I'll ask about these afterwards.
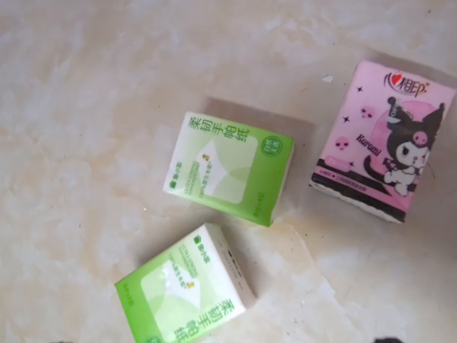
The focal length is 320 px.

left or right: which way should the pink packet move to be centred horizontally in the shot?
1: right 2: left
2: left
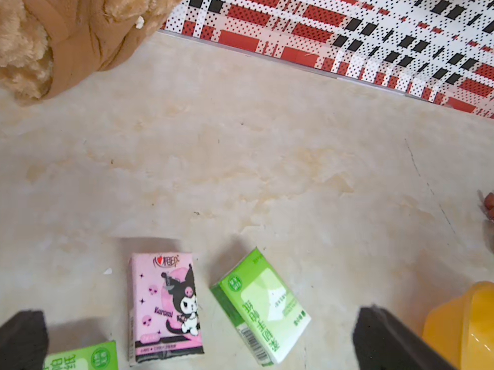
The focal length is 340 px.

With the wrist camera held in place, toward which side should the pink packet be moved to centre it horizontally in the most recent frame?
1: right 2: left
1: right
